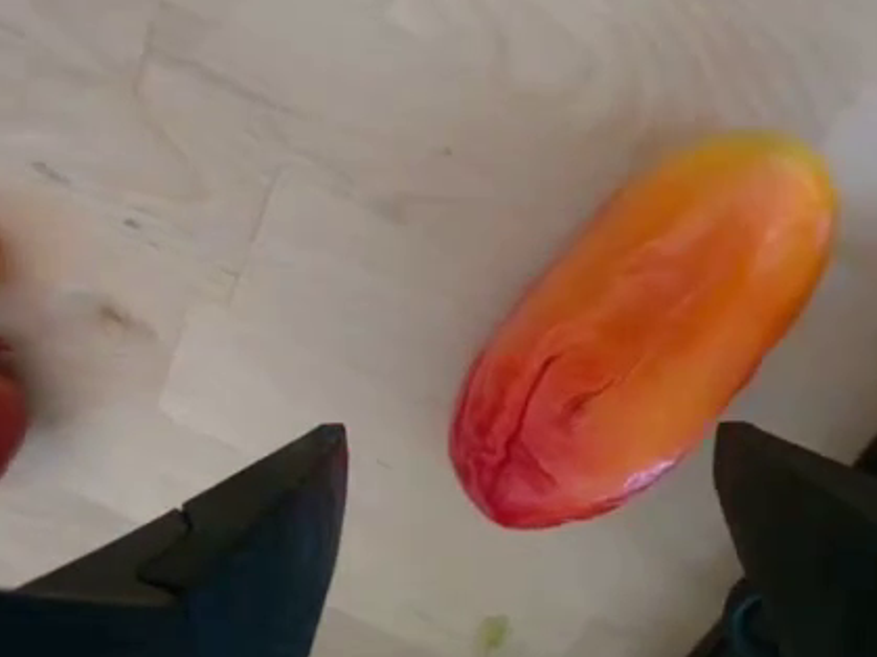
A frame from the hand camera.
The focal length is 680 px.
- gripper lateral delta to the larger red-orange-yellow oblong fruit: 27 millimetres right
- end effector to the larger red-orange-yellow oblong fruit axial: 44 millimetres
